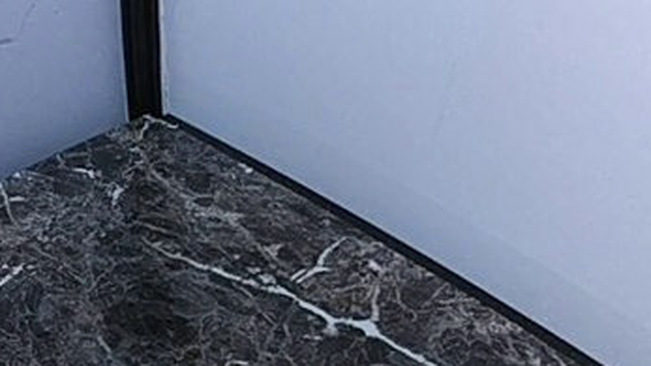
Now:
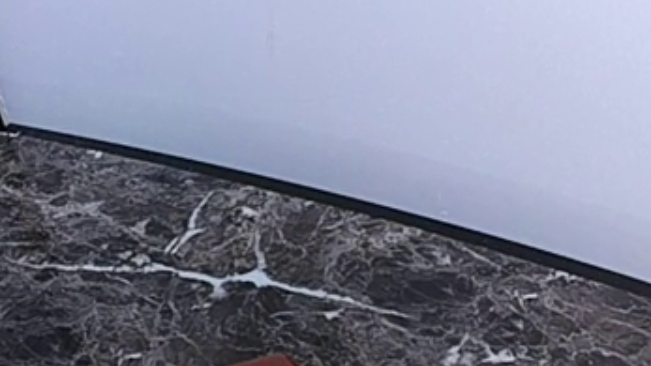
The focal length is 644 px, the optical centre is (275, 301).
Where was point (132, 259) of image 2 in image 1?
[259, 276]
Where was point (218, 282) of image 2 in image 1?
[332, 321]
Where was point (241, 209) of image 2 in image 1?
[368, 261]
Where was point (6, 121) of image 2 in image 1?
[166, 110]
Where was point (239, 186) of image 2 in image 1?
[370, 240]
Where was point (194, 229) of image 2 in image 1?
[321, 267]
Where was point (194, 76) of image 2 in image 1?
[358, 128]
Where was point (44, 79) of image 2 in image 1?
[215, 85]
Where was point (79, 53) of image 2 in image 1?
[257, 73]
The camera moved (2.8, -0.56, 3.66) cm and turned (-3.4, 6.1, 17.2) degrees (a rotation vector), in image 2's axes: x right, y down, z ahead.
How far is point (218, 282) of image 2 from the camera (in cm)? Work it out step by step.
Same point in image 1: (332, 321)
Lens distortion: small
Corrected for the turn = (332, 321) rotated by (3.4, -6.1, -17.2) degrees = (262, 276)
Shift in x = 262 - 218 = 44 px
Pixels from centre = 262 - 275 = -13 px
Depth = (focal length · move right - pixels from centre · move ahead) / shift = (644 · 2.8 - (-13) · 3.66) / 44 = (1803.2 - (-47.58)) / 44 = 1850.78 / 44 = 42.1 cm
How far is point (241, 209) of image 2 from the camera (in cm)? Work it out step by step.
Same point in image 1: (368, 261)
Lens distortion: small
Corrected for the turn = (368, 261) rotated by (3.4, -6.1, -17.2) degrees = (279, 208)
Shift in x = 279 - 241 = 38 px
Pixels from centre = 279 - 275 = 4 px
Depth = (focal length · move right - pixels from centre · move ahead) / shift = (644 · 2.8 - 4 · 3.66) / 38 = (1803.2 - 14.64) / 38 = 1788.56 / 38 = 47.1 cm
